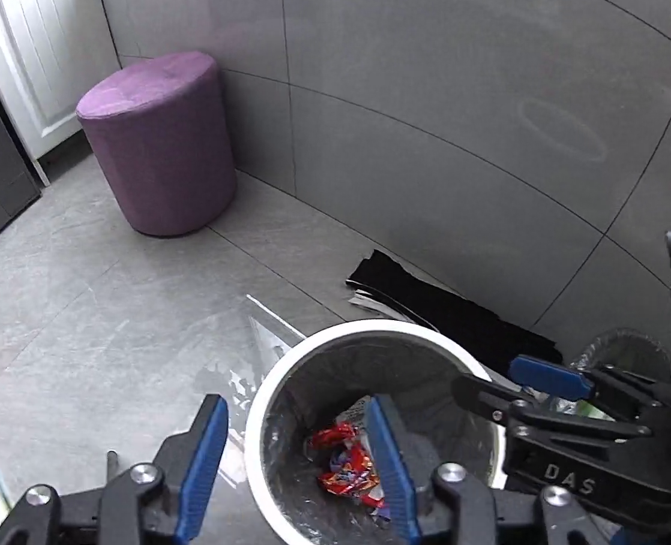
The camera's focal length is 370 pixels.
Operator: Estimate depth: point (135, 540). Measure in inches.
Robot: Around 1.9 in.
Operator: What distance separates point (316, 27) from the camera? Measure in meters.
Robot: Around 0.510 m.
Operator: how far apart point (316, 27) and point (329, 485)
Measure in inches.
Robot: Around 26.6 in.
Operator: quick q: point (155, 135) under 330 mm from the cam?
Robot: No.
